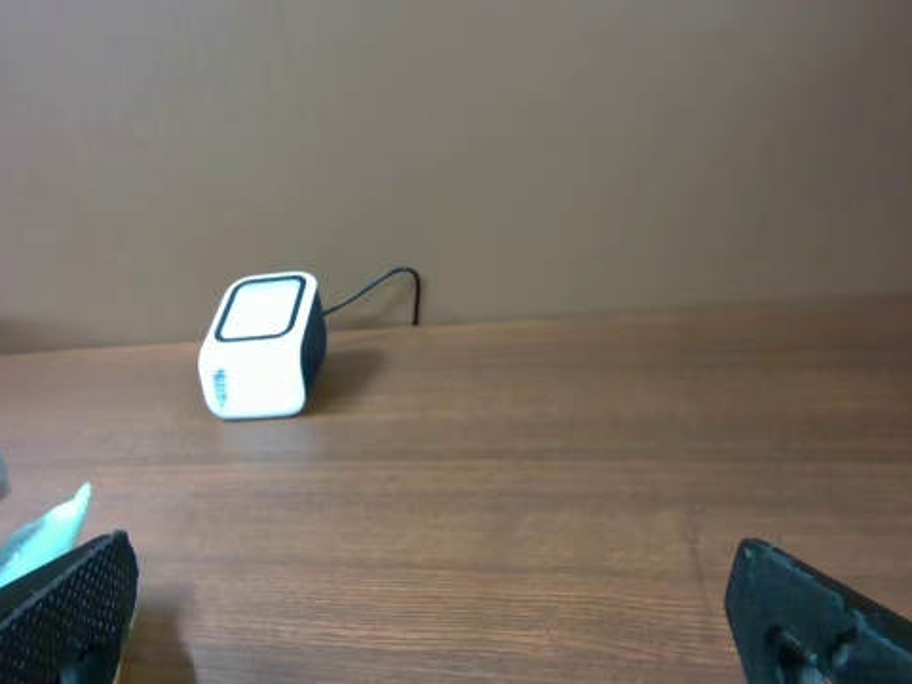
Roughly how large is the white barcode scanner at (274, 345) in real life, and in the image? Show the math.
True size ~ 10.3 cm
Opposite edges: (202, 345), (325, 345)
Size in the image = 325 - 202 = 123 px
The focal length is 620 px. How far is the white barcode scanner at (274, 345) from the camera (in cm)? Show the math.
Depth = focal length * true size / size in the image = 620 * 10.3 / 123 = 51.9 cm
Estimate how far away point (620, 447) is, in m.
0.42
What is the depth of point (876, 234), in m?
0.55
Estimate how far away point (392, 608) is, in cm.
32.0
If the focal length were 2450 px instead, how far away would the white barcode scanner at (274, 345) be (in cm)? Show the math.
Depth = focal length * true size / size in the image = 2450 * 10.3 / 123 = 205.2 cm
